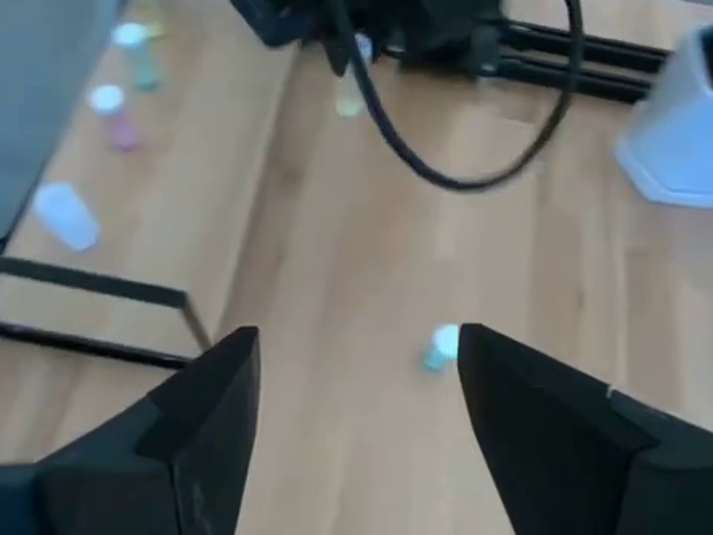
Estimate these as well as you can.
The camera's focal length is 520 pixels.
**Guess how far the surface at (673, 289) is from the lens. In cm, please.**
53.1 cm

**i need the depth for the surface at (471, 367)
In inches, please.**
4.0 in

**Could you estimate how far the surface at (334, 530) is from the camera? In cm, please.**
40.9 cm

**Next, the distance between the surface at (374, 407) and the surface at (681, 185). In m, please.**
0.385 m

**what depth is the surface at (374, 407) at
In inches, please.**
17.8 in

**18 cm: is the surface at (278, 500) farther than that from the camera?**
Yes

